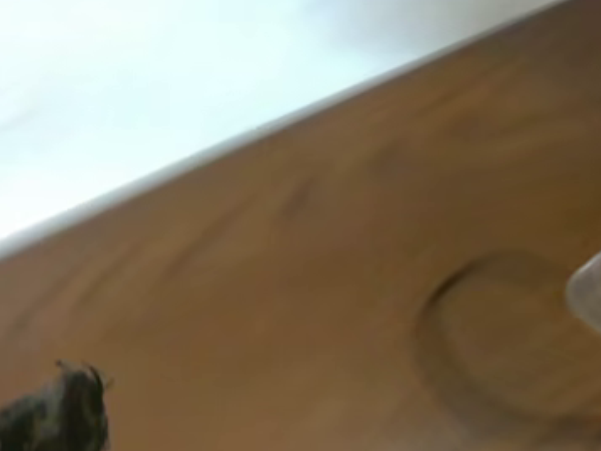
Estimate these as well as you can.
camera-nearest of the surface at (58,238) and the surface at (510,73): the surface at (510,73)
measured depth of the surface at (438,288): 43 centimeters
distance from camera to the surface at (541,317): 39 centimeters
